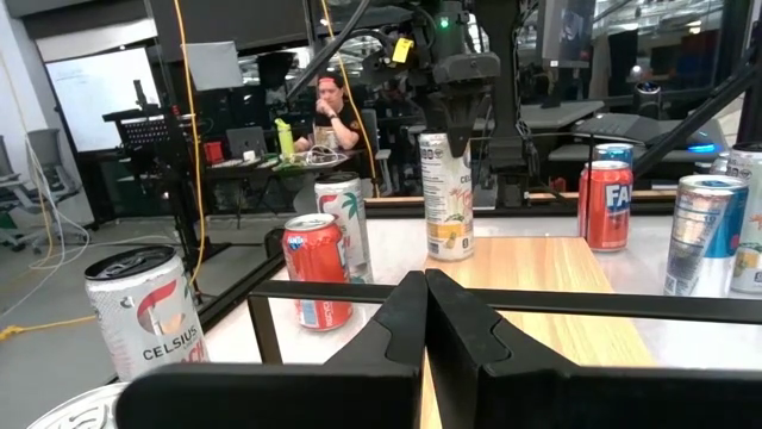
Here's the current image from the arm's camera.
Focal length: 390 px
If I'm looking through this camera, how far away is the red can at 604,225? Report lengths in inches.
about 21.1 inches
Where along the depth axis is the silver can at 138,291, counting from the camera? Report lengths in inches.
about 9.1 inches
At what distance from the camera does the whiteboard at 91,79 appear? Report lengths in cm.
about 382.0 centimetres
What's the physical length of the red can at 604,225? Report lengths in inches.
about 5.0 inches
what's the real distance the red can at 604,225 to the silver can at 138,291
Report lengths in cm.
about 54.9 centimetres
